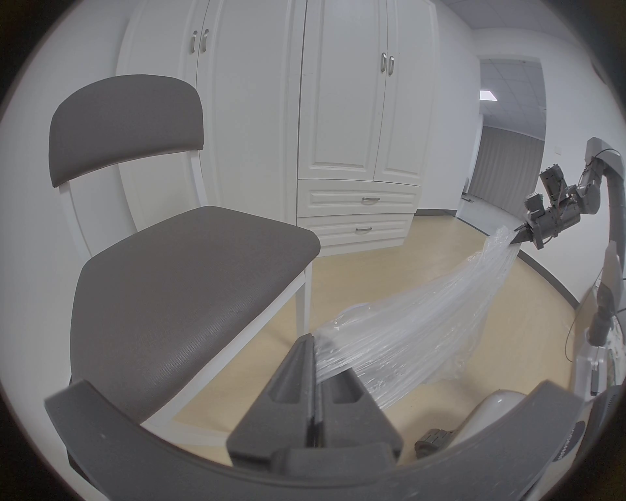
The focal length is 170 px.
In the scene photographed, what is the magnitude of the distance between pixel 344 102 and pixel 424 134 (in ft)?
1.72

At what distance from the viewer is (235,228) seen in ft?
0.96

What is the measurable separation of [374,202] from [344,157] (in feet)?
1.00

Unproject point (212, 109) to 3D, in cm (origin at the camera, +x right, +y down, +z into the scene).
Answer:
(-37.4, -52.9, 45.1)

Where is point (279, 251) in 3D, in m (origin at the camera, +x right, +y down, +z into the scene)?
(-0.047, 0.000, 0.237)

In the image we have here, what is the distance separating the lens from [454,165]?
1.55m

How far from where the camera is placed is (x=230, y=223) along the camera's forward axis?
313 mm

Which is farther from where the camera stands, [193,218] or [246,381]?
[246,381]

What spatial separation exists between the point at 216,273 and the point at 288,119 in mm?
661

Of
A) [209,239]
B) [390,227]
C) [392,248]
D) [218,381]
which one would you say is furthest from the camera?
[392,248]

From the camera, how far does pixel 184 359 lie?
100 millimetres

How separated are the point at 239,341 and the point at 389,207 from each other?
38.97 inches

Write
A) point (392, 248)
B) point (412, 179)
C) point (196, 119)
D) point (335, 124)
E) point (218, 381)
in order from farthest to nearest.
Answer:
point (392, 248), point (412, 179), point (335, 124), point (218, 381), point (196, 119)

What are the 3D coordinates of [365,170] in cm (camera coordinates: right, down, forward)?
(26.4, -40.4, 77.0)

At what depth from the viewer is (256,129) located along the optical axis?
546mm

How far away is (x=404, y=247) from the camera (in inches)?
45.50

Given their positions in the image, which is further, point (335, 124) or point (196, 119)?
point (335, 124)

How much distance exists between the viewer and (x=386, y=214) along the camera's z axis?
3.136ft

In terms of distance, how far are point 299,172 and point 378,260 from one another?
0.69 m

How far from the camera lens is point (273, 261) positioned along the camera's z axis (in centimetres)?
21.6

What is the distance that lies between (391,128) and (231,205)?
85.3cm

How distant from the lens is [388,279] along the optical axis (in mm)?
851
